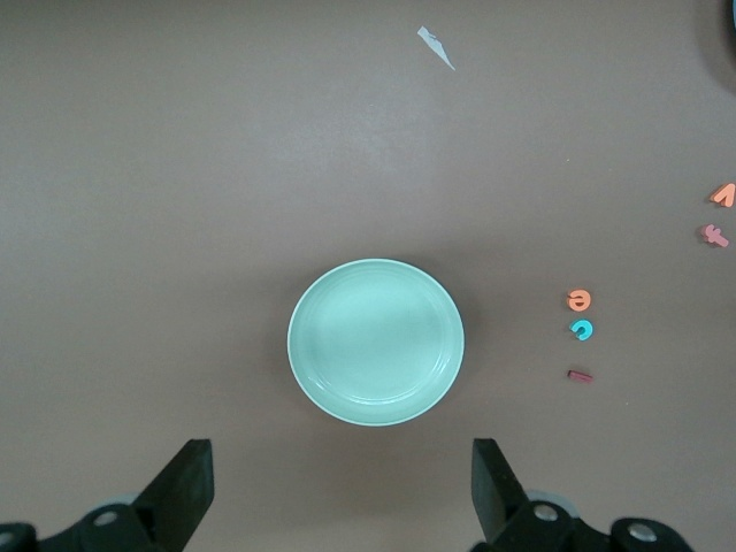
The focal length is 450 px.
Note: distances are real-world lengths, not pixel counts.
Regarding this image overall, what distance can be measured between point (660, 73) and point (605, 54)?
63 millimetres

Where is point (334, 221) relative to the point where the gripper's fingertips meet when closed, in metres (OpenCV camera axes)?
(-0.031, -0.129, 0.333)

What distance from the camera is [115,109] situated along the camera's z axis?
1.543ft

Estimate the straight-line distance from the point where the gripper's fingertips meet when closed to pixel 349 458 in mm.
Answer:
422

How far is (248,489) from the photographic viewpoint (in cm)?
56.2

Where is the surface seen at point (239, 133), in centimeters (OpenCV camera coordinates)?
(-14.2, -15.8, 47.7)

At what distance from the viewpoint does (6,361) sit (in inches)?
20.66

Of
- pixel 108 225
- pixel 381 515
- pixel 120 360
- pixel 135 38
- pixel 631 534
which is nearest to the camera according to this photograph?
pixel 631 534

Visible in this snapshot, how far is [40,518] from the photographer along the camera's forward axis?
0.568 m

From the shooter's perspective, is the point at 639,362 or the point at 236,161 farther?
the point at 639,362

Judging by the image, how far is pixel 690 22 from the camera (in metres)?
0.459

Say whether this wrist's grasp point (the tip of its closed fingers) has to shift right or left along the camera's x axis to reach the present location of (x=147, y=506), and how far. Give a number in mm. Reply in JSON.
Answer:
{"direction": "left", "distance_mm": 47}

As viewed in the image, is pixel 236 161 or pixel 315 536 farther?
pixel 315 536

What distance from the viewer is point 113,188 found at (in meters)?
0.487

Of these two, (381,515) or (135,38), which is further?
(381,515)

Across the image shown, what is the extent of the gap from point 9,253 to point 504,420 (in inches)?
24.00

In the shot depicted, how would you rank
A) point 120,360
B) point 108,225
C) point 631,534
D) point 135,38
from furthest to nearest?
point 120,360 → point 108,225 → point 135,38 → point 631,534

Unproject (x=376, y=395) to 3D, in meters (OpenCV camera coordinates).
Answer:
(0.006, 0.135, 0.530)

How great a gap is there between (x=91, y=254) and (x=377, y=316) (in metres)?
0.333

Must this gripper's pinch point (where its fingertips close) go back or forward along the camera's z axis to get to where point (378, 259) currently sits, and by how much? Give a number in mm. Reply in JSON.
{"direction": "forward", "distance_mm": 318}

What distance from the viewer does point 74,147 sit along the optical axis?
47.8 cm

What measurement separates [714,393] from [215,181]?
25.36 inches

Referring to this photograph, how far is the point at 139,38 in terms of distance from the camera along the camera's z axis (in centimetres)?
45.6

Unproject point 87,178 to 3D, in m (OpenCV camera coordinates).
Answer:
(-0.311, -0.112, 0.484)

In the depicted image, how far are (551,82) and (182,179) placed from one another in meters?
0.411

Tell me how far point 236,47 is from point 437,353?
397 millimetres

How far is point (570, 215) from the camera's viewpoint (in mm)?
498
